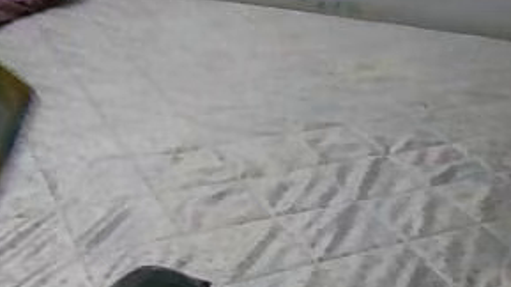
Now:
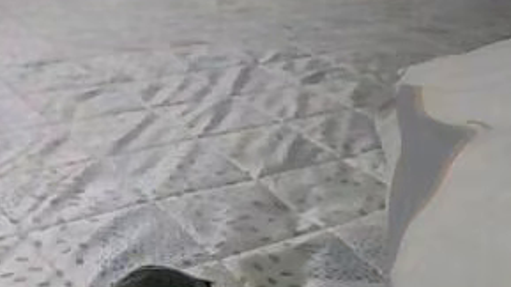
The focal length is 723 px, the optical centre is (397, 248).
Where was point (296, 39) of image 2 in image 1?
[430, 121]
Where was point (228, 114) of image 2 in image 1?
[352, 228]
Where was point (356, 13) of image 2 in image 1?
[496, 83]
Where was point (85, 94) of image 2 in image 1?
[216, 195]
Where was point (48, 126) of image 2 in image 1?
[176, 239]
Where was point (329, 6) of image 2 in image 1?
[469, 73]
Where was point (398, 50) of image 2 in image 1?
out of view
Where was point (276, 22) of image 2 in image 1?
[412, 96]
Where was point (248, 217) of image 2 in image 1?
out of view
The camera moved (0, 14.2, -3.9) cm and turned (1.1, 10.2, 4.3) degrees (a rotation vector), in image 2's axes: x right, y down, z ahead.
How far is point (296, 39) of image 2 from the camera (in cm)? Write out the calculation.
Same point in image 1: (430, 121)
Lens distortion: small
Corrected for the turn = (430, 121) rotated by (-1.1, -10.2, -4.3) degrees = (292, 137)
Shift in y = 137 − 39 = 98 px
Pixels from centre = 137 − 248 = -111 px
Depth = (focal length × move down − pixels from centre × move ahead) ÷ shift = (723 × 14.2 − (-111) × (-3.9)) ÷ 98 = (10266.6 − 432.9) ÷ 98 = 9833.7 ÷ 98 = 100.3 cm
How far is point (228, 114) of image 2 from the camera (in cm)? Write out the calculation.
Same point in image 1: (352, 228)
Lens distortion: small
Corrected for the turn = (352, 228) rotated by (-1.1, -10.2, -4.3) degrees = (219, 250)
Shift in y = 250 − 114 = 136 px
Pixels from centre = 250 − 248 = 2 px
Depth = (focal length × move down − pixels from centre × move ahead) ÷ shift = (723 × 14.2 − 2 × (-3.9)) ÷ 136 = (10266.6 − (-7.8)) ÷ 136 = 10274.4 ÷ 136 = 75.5 cm
